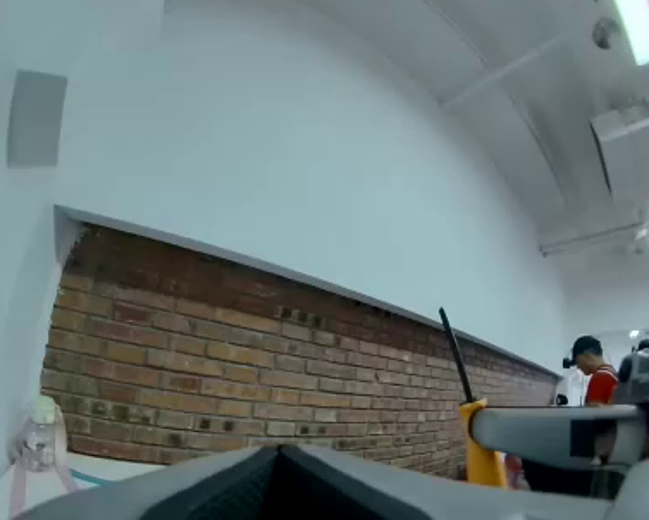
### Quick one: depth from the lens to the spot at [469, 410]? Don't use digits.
One hundred forty-eight millimetres

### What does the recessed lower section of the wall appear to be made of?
It appears to be made of brick.

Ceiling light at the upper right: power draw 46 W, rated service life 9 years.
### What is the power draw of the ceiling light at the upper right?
The power draw of the ceiling light is 46 W.

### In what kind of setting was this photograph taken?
The photograph was taken indoors, in a room with high white walls.

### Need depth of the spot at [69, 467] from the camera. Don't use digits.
Three hundred fifteen millimetres

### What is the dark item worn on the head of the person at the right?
A cap

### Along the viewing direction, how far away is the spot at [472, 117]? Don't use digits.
Two thousand sixty-nine millimetres

